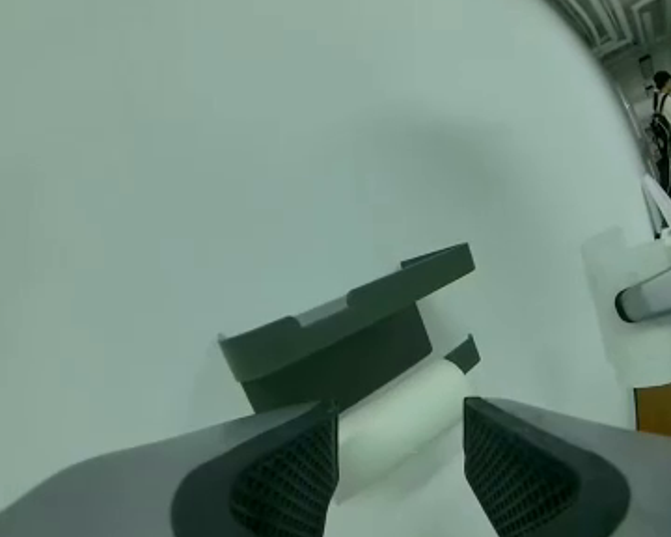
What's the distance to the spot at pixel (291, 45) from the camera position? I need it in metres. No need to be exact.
Depth: 0.26 metres.
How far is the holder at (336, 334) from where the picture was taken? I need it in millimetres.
I'd estimate 133 millimetres.
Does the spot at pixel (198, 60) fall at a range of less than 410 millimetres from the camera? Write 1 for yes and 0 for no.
1
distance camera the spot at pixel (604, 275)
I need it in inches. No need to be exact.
6 inches, roughly.
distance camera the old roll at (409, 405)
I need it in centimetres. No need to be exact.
That's 16 centimetres.
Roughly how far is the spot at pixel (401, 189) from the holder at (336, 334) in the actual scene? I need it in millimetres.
About 201 millimetres apart.
